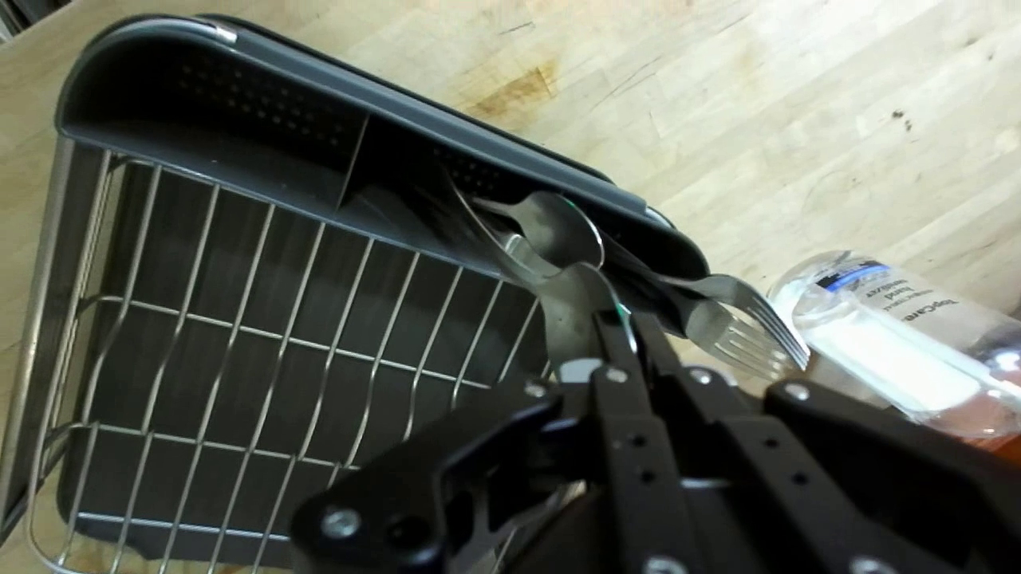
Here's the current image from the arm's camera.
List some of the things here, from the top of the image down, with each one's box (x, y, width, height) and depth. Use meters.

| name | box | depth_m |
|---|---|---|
| dish drying rack | [0, 17, 707, 555] | 0.364 |
| clear plastic bottle | [770, 251, 251, 199] | 0.408 |
| metal fork | [684, 299, 109, 81] | 0.322 |

